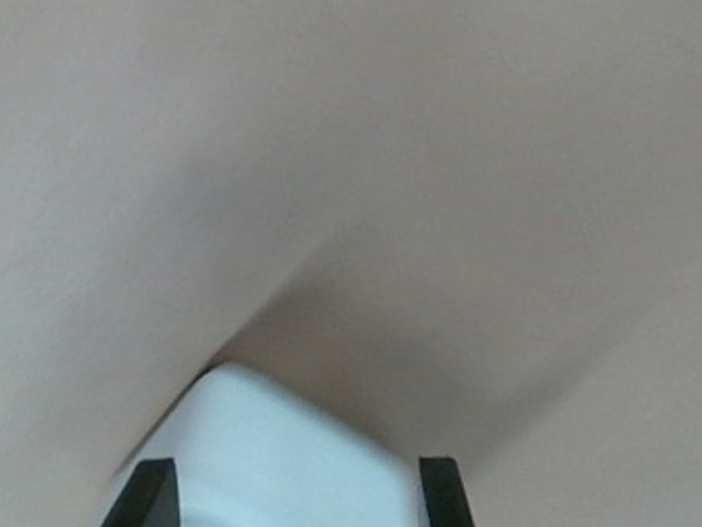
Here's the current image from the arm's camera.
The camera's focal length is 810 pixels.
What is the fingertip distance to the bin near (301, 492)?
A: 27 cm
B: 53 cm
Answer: A: 27 cm
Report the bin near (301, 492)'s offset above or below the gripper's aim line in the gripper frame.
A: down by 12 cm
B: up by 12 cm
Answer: A: down by 12 cm
